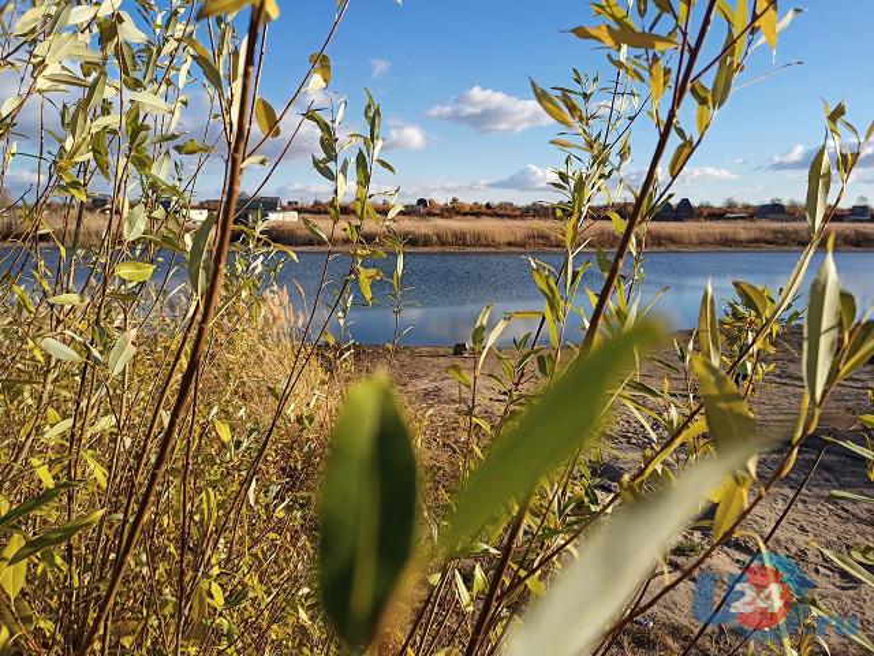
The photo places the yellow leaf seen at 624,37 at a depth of 61 cm.
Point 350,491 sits 44 cm from the camera.
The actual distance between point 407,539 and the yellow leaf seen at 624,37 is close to 34 cm.
